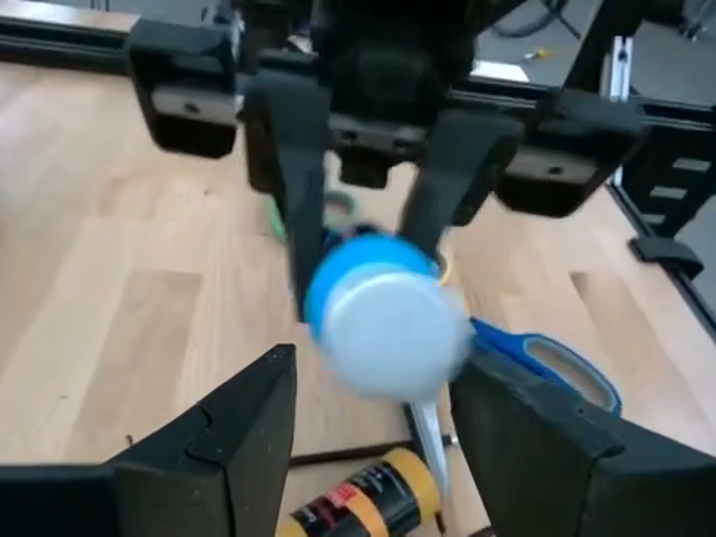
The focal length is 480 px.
### Which of pixel column 606, row 38 and pixel column 679, row 49 is at the front, depth-wise?
pixel column 606, row 38

### Estimate the camera's range to pixel column 546, row 355. Answer in cm.
32.5

### distance from camera to pixel column 369, row 146 in cm?
19.1

### Pixel column 607, row 245 to pixel column 606, row 38, how far in cm?
23.6

